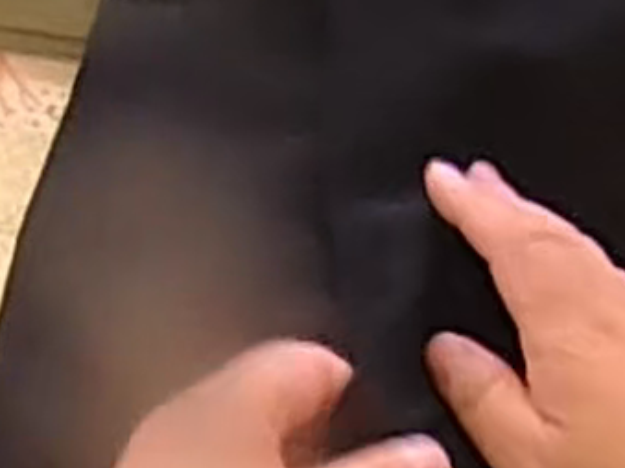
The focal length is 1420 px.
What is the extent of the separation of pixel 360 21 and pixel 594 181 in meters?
0.10

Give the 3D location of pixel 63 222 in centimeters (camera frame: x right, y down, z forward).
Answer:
(-8.4, -0.4, 47.6)

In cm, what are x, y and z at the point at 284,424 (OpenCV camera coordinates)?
(-0.8, 5.3, 39.6)

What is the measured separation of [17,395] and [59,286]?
1.50 inches

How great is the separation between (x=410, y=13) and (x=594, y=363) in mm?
163

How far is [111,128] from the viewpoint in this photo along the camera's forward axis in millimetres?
485

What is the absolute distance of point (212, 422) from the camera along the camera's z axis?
383 millimetres

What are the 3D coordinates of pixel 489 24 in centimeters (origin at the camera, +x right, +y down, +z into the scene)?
(6.5, -7.7, 51.9)

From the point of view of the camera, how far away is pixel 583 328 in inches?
16.30

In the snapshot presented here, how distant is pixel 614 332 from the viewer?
16.40 inches

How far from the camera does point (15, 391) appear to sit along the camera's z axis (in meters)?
0.46

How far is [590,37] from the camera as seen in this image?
1.729ft

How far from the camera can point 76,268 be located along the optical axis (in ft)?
1.54

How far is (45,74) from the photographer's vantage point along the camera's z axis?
530 millimetres

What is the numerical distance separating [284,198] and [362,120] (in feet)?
0.14

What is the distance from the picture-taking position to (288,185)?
0.47m
